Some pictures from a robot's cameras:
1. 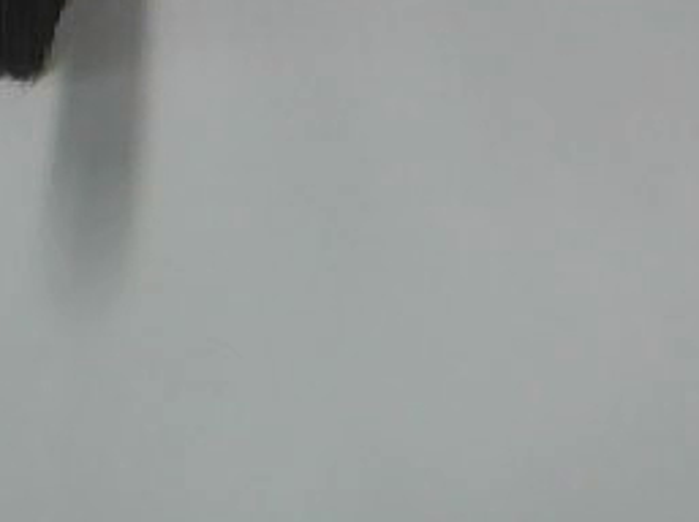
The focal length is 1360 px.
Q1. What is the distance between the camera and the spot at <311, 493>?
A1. Approximately 39.7 cm

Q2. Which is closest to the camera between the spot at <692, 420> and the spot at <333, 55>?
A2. The spot at <692, 420>

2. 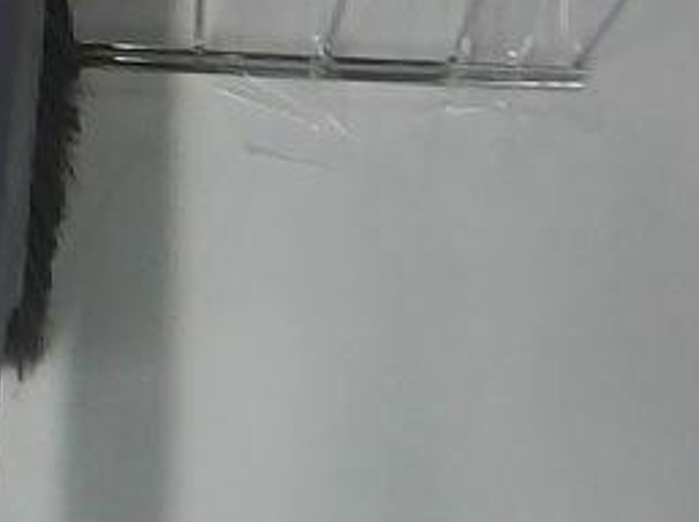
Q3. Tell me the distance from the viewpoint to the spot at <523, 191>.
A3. Approximately 41.9 cm

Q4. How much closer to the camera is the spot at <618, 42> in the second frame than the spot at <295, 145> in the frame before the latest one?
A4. 6.6 cm

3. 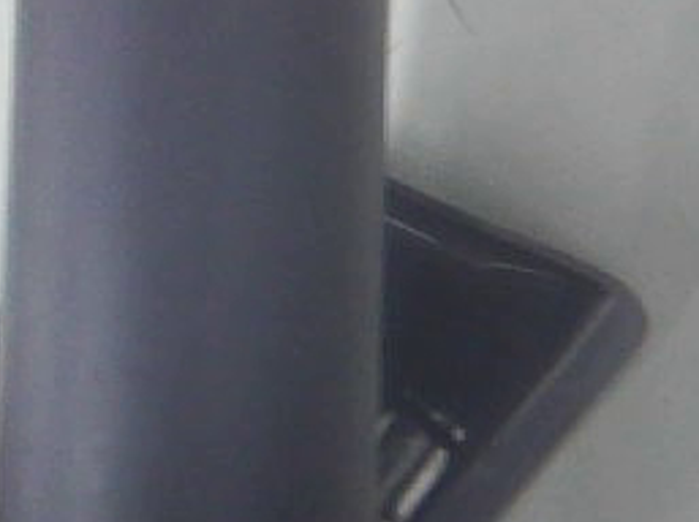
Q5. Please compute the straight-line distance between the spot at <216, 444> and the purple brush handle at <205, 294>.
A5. Approximately 1.0 cm

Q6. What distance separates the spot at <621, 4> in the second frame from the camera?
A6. Approximately 43.1 cm

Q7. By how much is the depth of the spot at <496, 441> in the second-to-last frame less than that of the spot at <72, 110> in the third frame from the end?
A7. 9.8 cm

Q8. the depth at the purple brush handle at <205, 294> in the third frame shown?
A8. Approximately 8.6 cm

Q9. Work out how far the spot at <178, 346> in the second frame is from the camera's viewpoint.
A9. Approximately 40.0 cm

